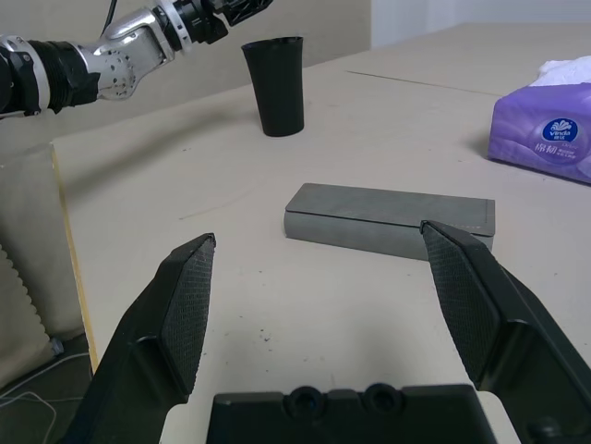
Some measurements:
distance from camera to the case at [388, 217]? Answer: 273 millimeters
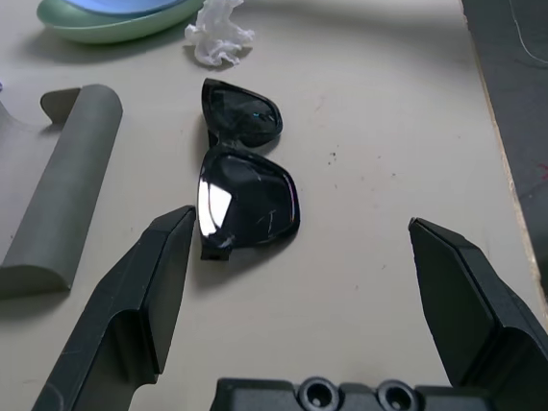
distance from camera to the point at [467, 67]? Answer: 294 millimeters
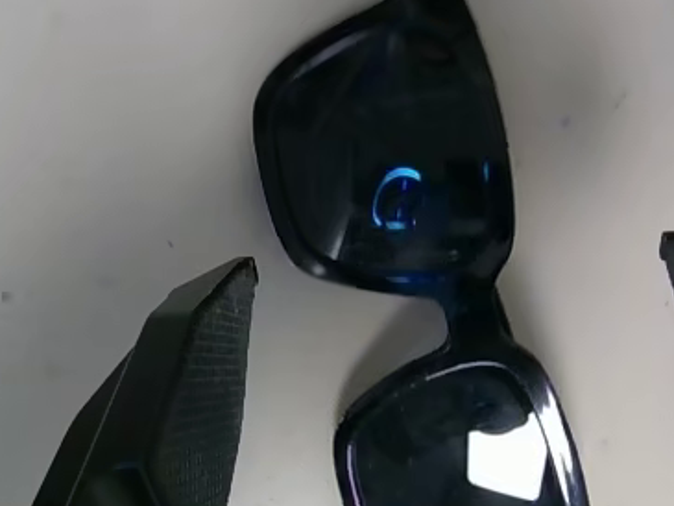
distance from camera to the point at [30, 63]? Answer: 167 millimeters
